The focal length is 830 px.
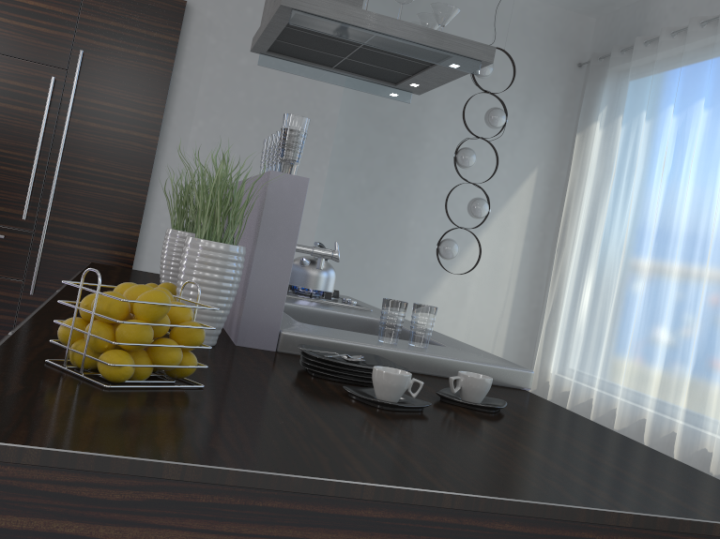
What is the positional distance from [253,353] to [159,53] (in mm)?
3692

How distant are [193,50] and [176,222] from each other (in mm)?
2837

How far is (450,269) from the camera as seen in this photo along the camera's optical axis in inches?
266

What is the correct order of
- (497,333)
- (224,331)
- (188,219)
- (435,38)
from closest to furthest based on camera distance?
(224,331)
(188,219)
(435,38)
(497,333)

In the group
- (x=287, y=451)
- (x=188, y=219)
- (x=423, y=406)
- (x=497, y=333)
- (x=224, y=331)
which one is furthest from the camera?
(x=497, y=333)

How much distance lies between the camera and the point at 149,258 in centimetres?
533

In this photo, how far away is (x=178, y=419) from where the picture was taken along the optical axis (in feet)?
3.95

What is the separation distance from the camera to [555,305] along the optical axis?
260 inches

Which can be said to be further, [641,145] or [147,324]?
[641,145]

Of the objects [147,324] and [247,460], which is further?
[147,324]

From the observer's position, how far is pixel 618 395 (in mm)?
5628

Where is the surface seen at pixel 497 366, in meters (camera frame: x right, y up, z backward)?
(0.38, -0.26, -2.27)

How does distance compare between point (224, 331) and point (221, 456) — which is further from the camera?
point (224, 331)

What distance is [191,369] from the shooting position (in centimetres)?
146

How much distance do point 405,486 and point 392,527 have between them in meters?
0.05

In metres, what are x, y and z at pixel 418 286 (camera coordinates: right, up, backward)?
(0.47, -0.14, -6.70)

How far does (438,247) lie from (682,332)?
179 cm

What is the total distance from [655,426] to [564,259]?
1.86 m

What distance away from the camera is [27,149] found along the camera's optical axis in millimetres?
5056

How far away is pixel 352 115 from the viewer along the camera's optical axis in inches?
255

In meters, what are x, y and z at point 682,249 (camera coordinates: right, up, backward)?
(2.01, 0.12, -5.10)

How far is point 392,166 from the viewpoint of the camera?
658cm

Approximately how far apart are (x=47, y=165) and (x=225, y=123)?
1.11 m
